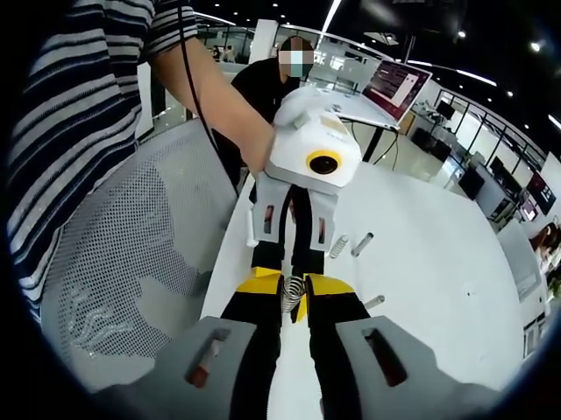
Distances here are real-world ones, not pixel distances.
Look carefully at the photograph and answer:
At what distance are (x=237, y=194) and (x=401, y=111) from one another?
60.3 centimetres

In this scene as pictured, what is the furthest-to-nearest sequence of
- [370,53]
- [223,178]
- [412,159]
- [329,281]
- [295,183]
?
1. [370,53]
2. [412,159]
3. [223,178]
4. [295,183]
5. [329,281]

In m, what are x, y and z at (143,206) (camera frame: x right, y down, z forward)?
(-0.174, 0.005, 0.173)

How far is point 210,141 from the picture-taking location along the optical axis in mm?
291

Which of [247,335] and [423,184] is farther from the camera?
[423,184]

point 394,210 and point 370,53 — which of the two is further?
point 370,53

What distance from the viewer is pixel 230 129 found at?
22.1 cm

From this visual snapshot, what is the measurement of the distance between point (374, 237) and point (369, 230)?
22 mm

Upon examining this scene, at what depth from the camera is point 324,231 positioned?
17.6 centimetres

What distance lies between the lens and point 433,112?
3160mm

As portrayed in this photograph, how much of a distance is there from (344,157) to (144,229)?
0.752ft

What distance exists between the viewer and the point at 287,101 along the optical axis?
0.466 feet

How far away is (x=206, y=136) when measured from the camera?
0.911 ft

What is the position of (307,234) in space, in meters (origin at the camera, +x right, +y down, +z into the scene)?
(0.018, 0.030, 0.176)

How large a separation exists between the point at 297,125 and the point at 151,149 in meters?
0.19

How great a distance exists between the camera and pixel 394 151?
2703 mm

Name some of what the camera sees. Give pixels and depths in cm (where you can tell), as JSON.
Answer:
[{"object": "mesh", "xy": [115, 262]}, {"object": "lit screen", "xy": [400, 87], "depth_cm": 51.3}]

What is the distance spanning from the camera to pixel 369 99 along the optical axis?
695 millimetres
